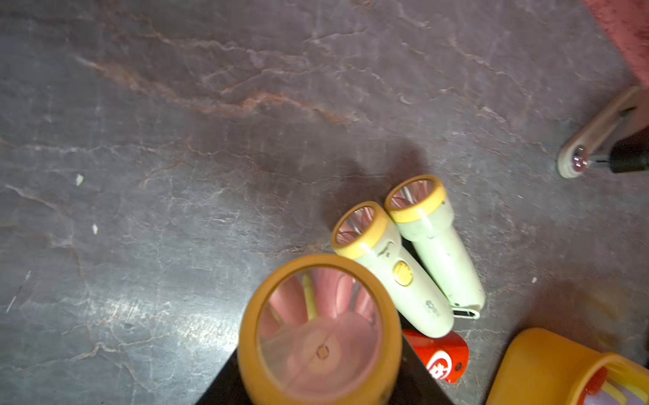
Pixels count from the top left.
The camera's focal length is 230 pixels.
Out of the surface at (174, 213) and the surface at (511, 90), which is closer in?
The surface at (174, 213), by the look of it.
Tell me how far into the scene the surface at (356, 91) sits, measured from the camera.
Around 18 cm.
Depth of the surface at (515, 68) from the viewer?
Roughly 23 cm from the viewpoint.
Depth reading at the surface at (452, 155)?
22 cm from the camera.
